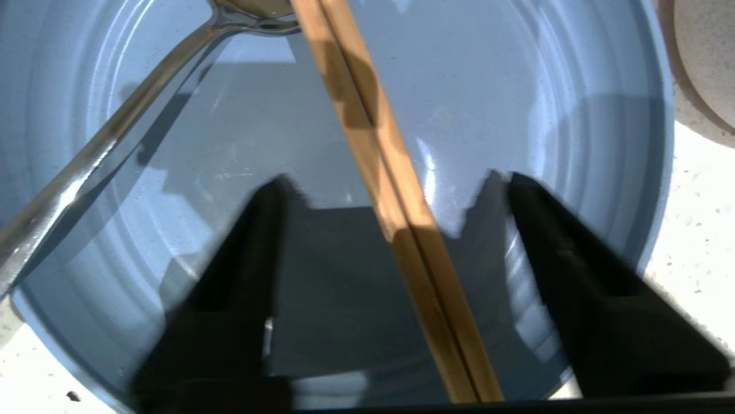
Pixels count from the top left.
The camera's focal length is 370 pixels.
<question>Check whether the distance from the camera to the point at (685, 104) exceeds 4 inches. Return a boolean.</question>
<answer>True</answer>
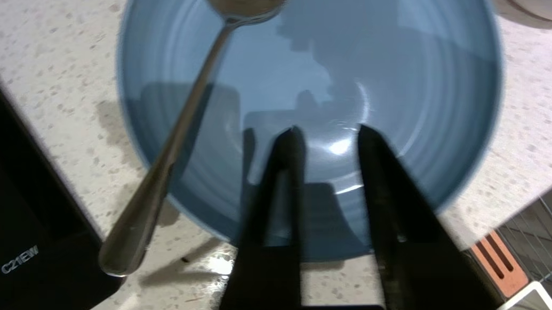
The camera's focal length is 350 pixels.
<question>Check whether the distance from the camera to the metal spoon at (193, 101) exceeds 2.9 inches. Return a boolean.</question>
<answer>True</answer>
